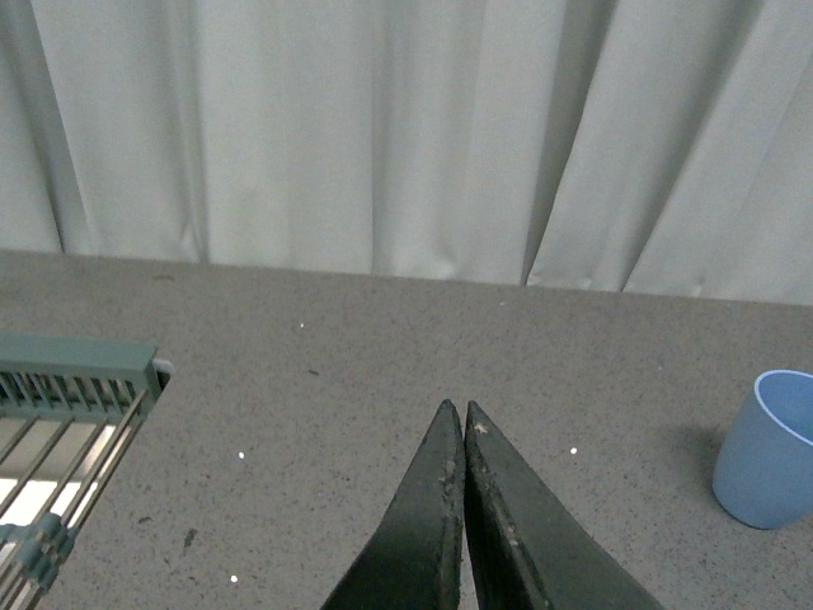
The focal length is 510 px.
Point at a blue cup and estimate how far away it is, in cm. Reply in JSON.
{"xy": [769, 447], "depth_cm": 33.8}
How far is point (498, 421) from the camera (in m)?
0.433
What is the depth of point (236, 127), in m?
0.543
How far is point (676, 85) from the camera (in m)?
0.508
